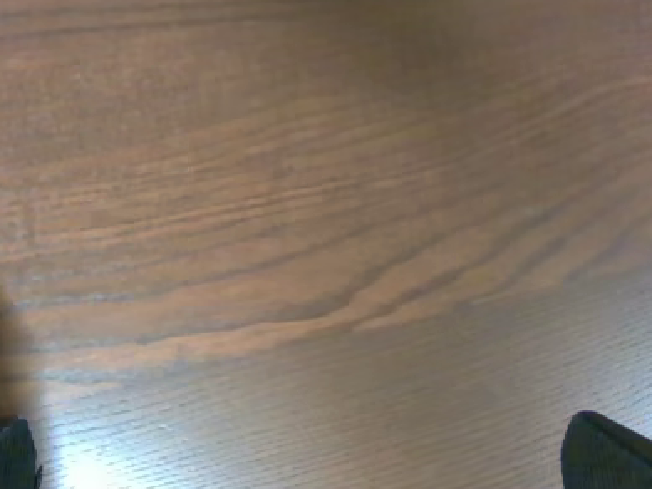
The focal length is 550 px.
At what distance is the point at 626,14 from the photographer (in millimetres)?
377

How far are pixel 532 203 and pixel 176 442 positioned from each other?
26.3 centimetres

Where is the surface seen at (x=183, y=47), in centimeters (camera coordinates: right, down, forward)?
(-8.1, -11.2, 30.7)

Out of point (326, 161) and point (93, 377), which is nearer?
point (93, 377)

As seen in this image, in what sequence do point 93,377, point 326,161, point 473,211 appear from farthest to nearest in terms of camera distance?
point 473,211 > point 326,161 > point 93,377

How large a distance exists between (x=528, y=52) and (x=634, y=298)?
0.18 metres

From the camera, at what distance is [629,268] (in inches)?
14.74

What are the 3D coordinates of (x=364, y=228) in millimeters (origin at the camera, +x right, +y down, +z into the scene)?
(23, -9, 331)

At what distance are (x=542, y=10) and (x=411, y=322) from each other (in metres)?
0.22

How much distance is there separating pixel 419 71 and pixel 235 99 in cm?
11.5

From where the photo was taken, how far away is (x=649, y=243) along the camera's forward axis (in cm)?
37.9

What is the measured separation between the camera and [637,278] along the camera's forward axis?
1.233 feet

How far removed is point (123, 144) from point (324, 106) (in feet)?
0.39

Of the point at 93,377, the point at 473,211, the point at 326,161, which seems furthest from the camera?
the point at 473,211

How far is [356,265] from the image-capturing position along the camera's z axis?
1.080 feet

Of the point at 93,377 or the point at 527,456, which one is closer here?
the point at 93,377

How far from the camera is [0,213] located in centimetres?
28.2

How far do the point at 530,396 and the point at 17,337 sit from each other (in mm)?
311

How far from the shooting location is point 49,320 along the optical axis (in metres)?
0.29

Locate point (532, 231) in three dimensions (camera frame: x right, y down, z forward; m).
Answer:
(0.131, -0.008, 0.357)

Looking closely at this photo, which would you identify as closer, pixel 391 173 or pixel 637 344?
pixel 391 173

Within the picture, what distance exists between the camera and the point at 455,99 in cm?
34.6

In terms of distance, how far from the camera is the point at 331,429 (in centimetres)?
32.4
